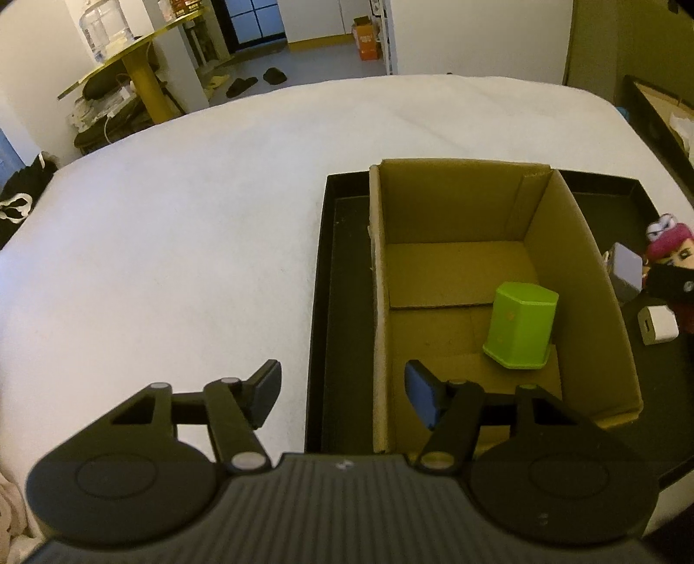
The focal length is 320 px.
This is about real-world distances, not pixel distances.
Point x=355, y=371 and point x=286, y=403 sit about 0.058m from each other.
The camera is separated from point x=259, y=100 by 0.534m.
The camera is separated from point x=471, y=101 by 0.430m.
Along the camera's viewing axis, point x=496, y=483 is 0.049m out.
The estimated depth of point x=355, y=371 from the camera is 0.232m.
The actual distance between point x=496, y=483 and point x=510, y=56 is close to 1.658m.
